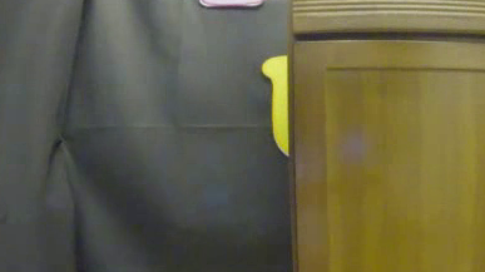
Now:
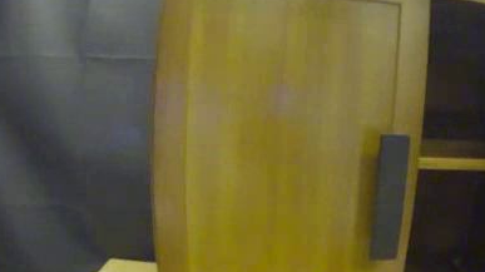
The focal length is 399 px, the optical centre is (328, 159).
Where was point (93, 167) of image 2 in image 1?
[200, 231]
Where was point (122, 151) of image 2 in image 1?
[224, 218]
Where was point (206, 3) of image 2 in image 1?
[335, 84]
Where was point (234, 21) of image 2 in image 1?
[364, 100]
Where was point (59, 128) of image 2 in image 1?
[162, 194]
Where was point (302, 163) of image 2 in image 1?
[442, 234]
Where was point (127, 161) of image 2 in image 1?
[229, 227]
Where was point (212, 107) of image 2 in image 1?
[352, 186]
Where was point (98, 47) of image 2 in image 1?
[194, 113]
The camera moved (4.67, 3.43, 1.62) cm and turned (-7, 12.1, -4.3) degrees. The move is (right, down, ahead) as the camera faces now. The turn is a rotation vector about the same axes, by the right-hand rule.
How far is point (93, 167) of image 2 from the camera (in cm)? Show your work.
Match in image 1: (200, 231)
Lens distortion: too large to triangulate
Estimated depth ~ 79.3 cm
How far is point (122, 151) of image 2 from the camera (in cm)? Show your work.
Match in image 1: (224, 218)
Lens distortion: too large to triangulate
Estimated depth ~ 81.1 cm
